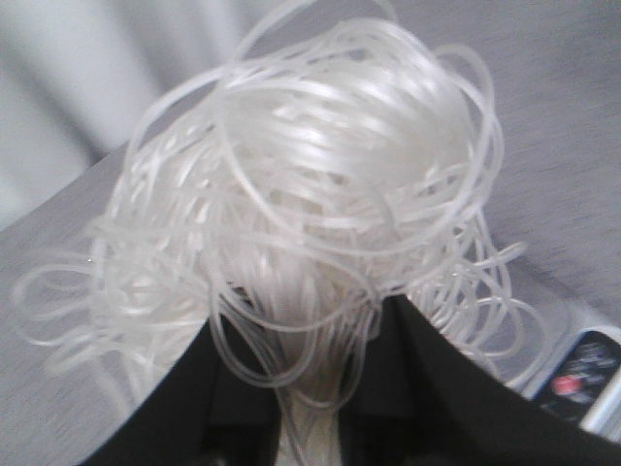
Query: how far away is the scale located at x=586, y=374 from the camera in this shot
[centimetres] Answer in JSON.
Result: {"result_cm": 32.0}
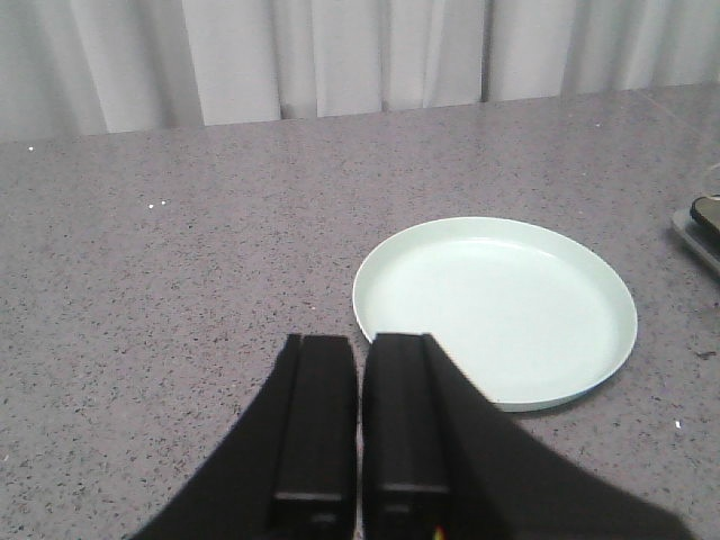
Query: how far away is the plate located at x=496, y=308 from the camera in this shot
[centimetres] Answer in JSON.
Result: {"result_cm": 38.6}
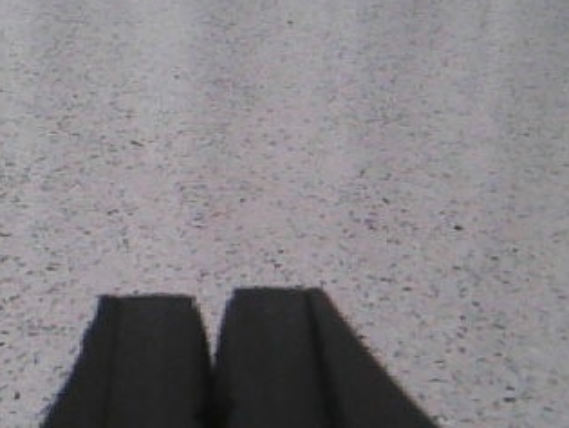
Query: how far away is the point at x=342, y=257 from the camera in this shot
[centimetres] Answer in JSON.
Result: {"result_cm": 29.9}
